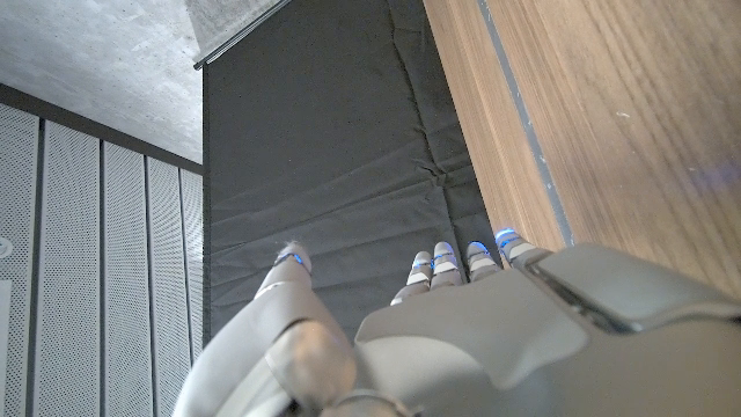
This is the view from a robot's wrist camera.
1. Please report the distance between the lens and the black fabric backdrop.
75.0 cm.
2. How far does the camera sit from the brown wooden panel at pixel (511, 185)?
32.9 cm.
